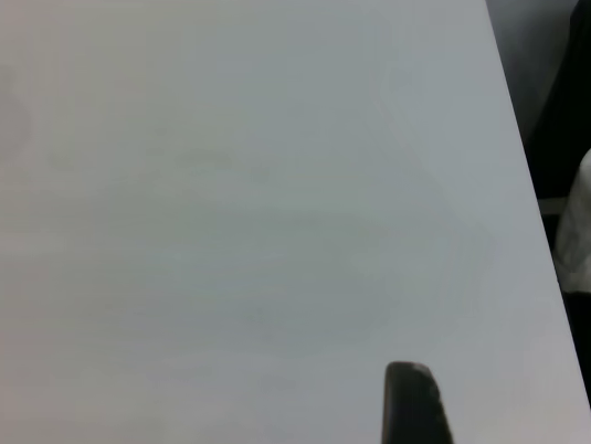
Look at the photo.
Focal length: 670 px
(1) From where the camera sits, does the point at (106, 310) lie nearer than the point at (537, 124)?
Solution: yep
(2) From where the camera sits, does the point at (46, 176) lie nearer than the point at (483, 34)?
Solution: yep
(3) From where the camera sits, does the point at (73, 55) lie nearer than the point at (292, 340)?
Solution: nope
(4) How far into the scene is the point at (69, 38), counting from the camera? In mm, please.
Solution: 618
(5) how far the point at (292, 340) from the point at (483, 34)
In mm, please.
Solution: 386
